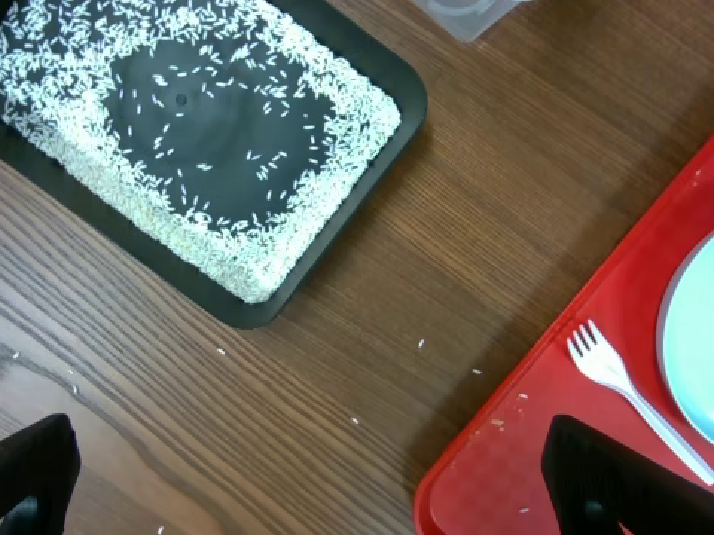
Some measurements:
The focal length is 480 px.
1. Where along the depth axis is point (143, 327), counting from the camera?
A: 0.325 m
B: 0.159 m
A
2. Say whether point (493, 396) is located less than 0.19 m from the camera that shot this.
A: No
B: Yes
A
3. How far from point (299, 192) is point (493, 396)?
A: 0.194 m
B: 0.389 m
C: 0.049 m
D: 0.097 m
A
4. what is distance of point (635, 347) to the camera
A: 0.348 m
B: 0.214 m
A
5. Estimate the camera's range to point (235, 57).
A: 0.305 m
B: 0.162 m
A
